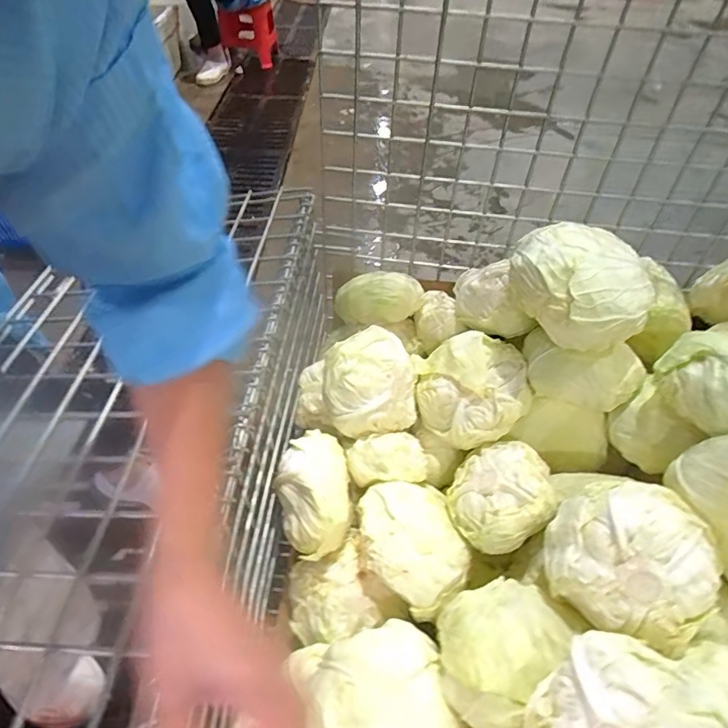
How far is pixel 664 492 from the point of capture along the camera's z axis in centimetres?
55.0

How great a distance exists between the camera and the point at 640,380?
64.9 cm

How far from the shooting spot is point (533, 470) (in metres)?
0.64

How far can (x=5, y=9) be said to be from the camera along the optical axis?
17.2cm

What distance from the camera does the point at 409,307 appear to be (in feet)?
2.53

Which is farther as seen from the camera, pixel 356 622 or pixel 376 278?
pixel 376 278

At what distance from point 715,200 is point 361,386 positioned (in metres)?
0.62

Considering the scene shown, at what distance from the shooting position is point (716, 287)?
0.70 metres

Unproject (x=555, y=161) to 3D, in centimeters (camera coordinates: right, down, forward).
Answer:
(28.4, -30.0, 72.1)

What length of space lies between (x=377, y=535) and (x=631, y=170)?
25.87 inches

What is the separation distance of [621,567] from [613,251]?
1.260 feet

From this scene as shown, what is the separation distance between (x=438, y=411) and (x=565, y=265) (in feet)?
0.89

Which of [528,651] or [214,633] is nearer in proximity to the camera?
[214,633]

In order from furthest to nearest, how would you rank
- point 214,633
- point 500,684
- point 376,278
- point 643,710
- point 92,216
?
1. point 376,278
2. point 500,684
3. point 643,710
4. point 214,633
5. point 92,216

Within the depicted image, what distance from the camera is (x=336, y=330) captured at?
2.932ft

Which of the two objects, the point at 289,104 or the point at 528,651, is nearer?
the point at 528,651

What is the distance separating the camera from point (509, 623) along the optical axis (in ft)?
1.77

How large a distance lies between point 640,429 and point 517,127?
456 millimetres

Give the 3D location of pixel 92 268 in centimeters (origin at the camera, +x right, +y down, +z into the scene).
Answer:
(-16.0, -5.6, 28.6)

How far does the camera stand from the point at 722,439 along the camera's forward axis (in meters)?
0.54

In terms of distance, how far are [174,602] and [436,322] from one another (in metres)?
0.58

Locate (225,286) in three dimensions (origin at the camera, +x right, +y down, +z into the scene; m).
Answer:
(-0.097, -0.054, 0.339)

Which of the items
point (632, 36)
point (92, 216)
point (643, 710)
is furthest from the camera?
point (632, 36)
